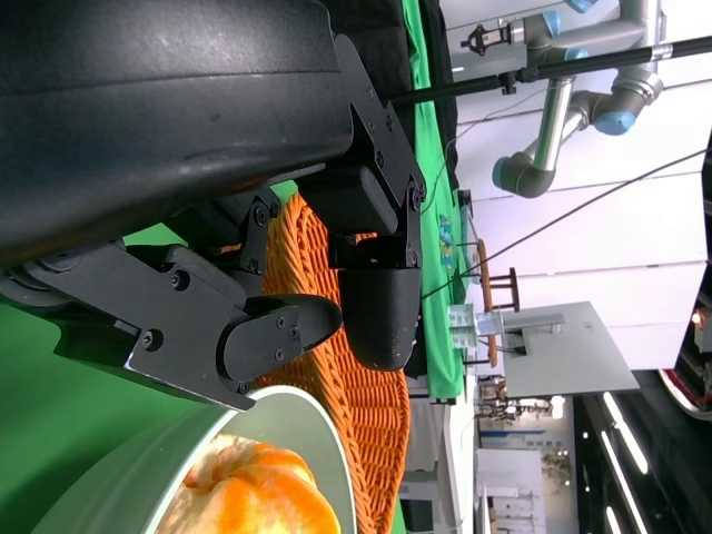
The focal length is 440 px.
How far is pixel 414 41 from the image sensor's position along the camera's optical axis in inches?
31.28

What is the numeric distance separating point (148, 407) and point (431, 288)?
73.3cm

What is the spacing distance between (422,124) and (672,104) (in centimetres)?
140.7

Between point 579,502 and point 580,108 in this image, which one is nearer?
point 580,108

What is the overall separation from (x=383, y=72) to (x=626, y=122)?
1.079m

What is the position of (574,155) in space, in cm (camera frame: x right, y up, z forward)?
(90.1, 48.4, 184.9)

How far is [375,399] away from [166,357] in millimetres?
398

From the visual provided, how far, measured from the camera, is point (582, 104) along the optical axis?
4.967 feet

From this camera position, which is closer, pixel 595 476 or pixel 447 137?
pixel 447 137

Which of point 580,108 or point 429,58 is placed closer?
point 429,58

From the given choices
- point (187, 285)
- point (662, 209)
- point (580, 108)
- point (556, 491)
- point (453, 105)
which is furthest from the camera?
point (556, 491)

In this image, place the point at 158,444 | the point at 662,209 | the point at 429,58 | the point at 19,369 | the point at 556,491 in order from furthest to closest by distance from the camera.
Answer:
the point at 556,491 → the point at 662,209 → the point at 429,58 → the point at 19,369 → the point at 158,444

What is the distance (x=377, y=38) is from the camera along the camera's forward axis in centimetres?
76.1

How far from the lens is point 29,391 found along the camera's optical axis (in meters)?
0.180

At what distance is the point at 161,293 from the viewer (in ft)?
0.262

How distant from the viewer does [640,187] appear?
1.810 m

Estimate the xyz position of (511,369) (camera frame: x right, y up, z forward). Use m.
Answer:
(0.450, -0.309, 1.326)

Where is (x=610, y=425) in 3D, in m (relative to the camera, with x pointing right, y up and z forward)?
(2.639, -1.679, 4.615)

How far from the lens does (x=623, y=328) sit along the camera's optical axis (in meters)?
2.084

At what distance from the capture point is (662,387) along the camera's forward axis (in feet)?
14.374

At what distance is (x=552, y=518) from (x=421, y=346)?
15.786ft

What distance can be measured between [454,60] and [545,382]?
109.9 cm

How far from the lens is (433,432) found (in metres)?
1.083
